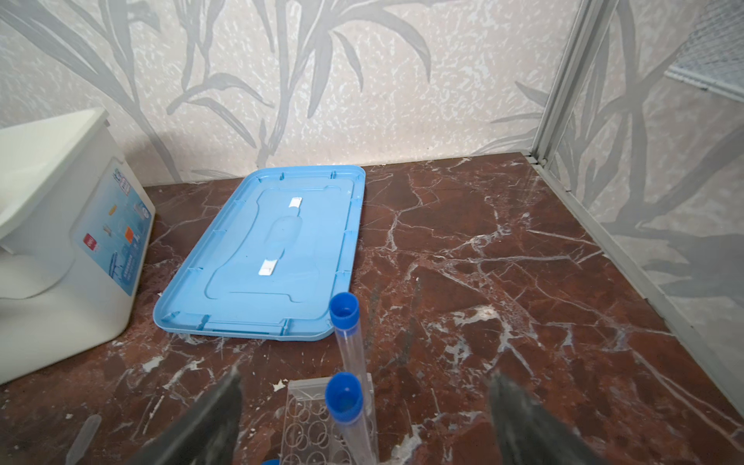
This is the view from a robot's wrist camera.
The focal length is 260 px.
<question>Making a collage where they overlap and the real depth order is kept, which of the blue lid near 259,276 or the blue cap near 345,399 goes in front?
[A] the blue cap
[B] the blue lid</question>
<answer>A</answer>
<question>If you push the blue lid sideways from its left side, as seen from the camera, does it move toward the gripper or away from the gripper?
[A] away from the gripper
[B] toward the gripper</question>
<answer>B</answer>
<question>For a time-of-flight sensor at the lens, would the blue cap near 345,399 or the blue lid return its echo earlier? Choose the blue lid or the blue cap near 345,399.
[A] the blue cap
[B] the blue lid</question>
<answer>A</answer>
